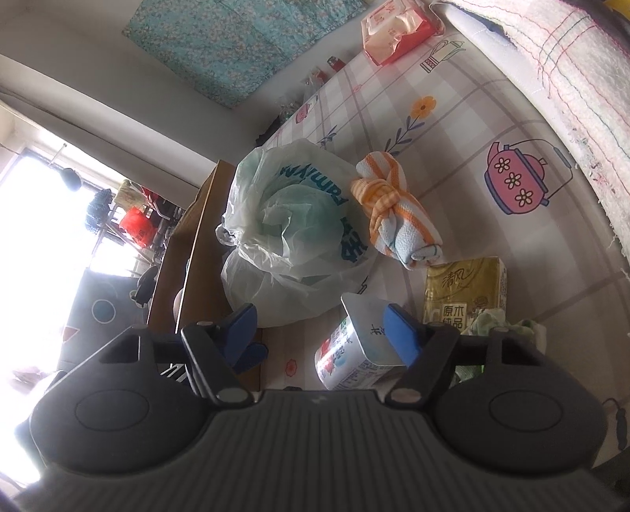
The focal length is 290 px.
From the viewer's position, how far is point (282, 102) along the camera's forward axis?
6.370 ft

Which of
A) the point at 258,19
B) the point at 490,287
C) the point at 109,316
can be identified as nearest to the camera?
the point at 490,287

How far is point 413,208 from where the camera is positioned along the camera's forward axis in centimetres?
23.0

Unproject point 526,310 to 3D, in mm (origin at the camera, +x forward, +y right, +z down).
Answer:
(149, 131, 44)

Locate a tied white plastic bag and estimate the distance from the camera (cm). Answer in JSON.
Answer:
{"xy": [295, 232], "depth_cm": 28.0}

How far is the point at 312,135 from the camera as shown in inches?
20.82

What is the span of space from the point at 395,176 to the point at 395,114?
13.5cm

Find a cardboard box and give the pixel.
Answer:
(189, 252)

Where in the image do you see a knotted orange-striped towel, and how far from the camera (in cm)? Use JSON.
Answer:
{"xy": [398, 208], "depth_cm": 23.9}

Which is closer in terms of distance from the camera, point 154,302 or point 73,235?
point 154,302

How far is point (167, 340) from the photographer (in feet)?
0.265

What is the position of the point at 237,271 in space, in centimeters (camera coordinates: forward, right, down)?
(32.3, -9.1, 3.4)

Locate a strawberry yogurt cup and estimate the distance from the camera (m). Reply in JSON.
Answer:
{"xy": [354, 354], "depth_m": 0.189}

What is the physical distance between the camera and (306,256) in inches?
10.71

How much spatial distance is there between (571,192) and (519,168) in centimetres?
4.7

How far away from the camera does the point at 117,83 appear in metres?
1.367

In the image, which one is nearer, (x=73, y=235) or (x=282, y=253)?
(x=282, y=253)

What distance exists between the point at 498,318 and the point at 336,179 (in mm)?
231

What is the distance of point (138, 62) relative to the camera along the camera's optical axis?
1.532 meters

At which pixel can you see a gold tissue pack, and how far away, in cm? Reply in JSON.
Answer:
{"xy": [465, 291], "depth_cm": 16.5}

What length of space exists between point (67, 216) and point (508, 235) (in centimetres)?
316.6

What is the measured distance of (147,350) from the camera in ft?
0.231
